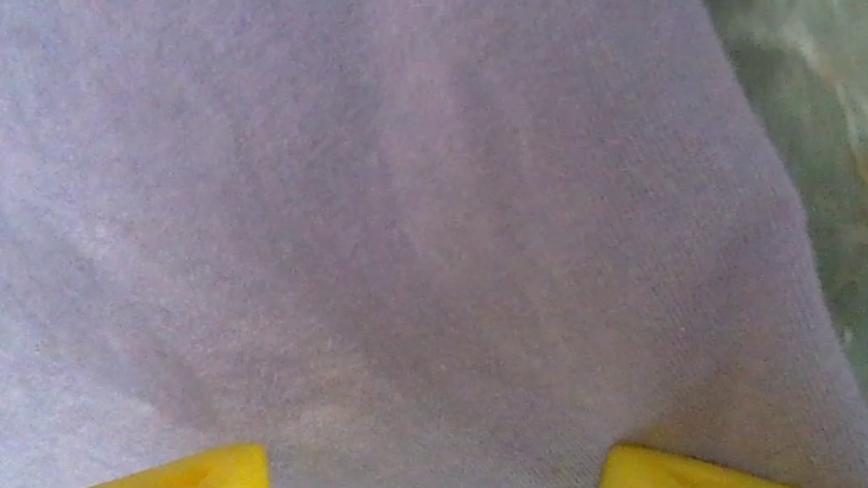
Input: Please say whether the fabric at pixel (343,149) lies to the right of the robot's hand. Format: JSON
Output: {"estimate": false}
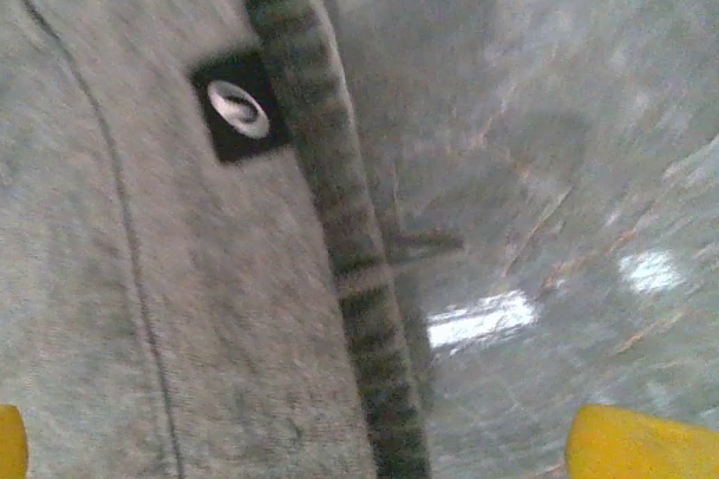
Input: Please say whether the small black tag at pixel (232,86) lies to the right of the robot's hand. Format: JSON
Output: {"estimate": false}
